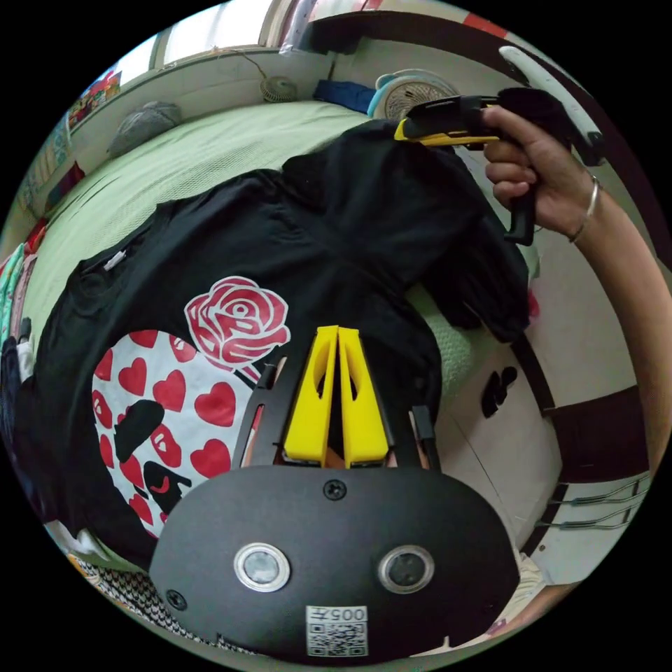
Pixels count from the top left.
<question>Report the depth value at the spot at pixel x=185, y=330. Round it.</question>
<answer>Roughly 0.16 m</answer>
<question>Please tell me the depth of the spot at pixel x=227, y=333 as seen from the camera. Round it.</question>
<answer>Roughly 0.17 m</answer>
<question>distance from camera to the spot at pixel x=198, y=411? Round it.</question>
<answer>Roughly 0.14 m</answer>
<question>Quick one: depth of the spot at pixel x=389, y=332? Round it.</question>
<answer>Roughly 0.19 m</answer>
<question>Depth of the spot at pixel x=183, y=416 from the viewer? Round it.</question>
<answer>Roughly 0.13 m</answer>
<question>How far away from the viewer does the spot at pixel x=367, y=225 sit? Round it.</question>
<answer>Roughly 0.19 m</answer>
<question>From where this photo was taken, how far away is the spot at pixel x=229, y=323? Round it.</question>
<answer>Roughly 0.17 m</answer>
